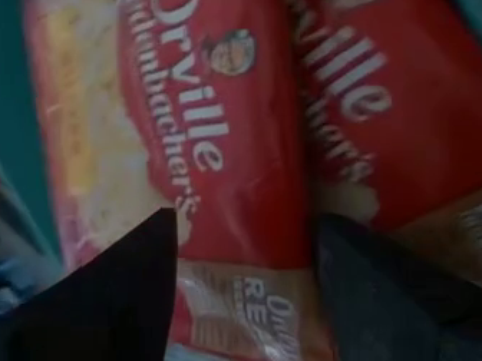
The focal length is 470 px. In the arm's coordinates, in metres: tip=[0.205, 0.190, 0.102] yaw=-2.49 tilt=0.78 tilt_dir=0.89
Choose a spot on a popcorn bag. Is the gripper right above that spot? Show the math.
Popcorn bag: pixel (168, 108)
Where the gripper would land: (254, 234)
Offset right in the picture ≈ -0.027 m
Offset up in the picture ≈ 0.024 m
Picture right, in the arm's axes = (cos(yaw), sin(yaw)) = (cos(-2.49), sin(-2.49)) = (-0.795, -0.606)
Picture up, in the arm's axes = (-sin(yaw), cos(yaw)) = (0.606, -0.795)
Move = offset right · picture right + offset up · picture up = -0.027 · (-0.795, -0.606) + 0.024 · (0.606, -0.795) = (0.036, -0.003) m
New position = tip + move = (0.205, 0.190) + (0.036, -0.003) = (0.241, 0.187) m
Distance to move = √(0.036² + (-0.003)²) = 0.036 m
Lined up (within 0.02 m)? 0.036 ≥ 0.02, so no
